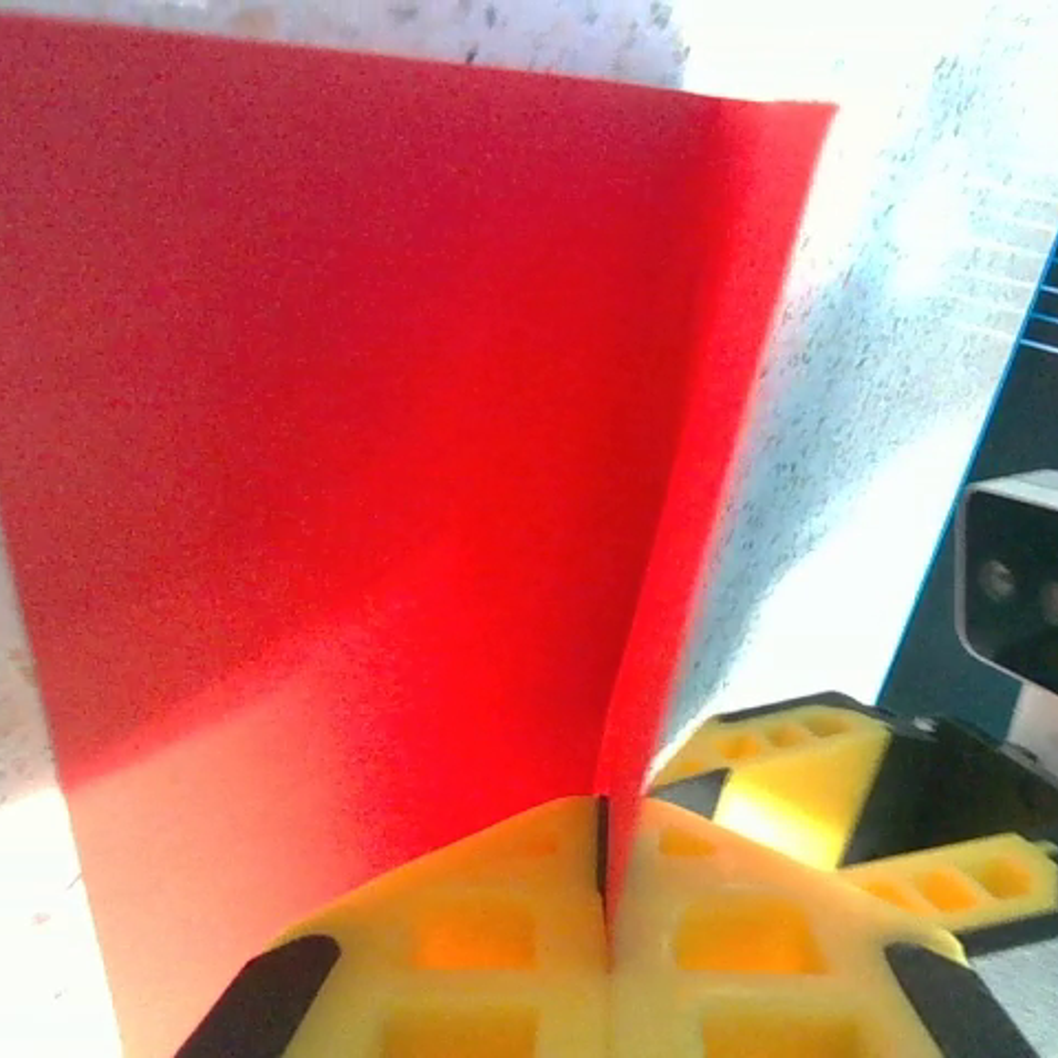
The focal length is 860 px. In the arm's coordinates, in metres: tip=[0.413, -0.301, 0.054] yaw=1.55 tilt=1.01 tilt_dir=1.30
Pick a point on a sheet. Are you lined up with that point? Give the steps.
Sheet: at (333, 441)
Where the gripper would land if lowered straight down: (358, 691)
Offset right in the image: about 0.004 m
Offset up in the image: about 0.036 m
Image right, in the arm's axes = (cos(yaw), sin(yaw)) = (cos(1.55), sin(1.55)) = (0.021, 1.000)
Image up, in the arm's axes = (-sin(yaw), cos(yaw)) = (-1.000, 0.021)
Move = offset right * image right + offset up * image up = 0.004 * (0.021, 1.000) + 0.036 * (-1.000, 0.021) = (-0.036, 0.005) m
Target = tip + move = (0.413, -0.301) + (-0.036, 0.005) = (0.377, -0.296) m
Distance to move = sqrt((-0.036)^2 + 0.005^2) = 0.036 m
Lined up (within 0.02 m)? 0.036 >= 0.02, so no
